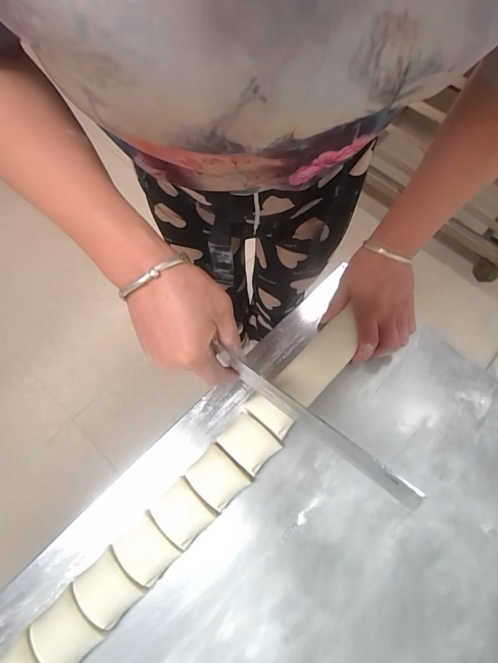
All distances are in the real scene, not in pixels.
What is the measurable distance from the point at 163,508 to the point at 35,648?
5.70 inches

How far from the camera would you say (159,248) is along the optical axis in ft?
0.848

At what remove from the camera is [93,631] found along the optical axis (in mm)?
305

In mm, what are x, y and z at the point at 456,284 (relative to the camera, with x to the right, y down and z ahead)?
(841, -191, 1388)

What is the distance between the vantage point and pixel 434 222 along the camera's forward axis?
336 millimetres

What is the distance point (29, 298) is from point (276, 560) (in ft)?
4.246

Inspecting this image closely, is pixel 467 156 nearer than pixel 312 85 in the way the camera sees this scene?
No

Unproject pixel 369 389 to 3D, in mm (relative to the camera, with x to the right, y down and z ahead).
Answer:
(145, 70, 410)

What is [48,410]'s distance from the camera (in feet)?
3.607

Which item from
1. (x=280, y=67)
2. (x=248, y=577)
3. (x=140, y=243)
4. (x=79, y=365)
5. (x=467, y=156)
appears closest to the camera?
(x=280, y=67)

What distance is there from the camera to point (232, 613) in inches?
12.99

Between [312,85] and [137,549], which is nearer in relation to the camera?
[312,85]

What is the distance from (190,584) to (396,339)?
13.04 inches

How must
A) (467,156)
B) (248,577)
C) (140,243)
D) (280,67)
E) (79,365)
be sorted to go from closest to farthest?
(280,67), (140,243), (467,156), (248,577), (79,365)

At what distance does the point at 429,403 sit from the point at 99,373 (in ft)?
3.429

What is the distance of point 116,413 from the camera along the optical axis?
3.656ft

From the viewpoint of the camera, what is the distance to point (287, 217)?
1.689ft

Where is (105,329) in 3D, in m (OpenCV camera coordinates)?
(-0.510, -0.007, 1.211)

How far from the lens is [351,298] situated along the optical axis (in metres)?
0.405

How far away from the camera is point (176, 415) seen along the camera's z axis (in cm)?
111.1

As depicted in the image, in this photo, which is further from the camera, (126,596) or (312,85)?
(126,596)

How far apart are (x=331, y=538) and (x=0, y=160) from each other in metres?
0.444
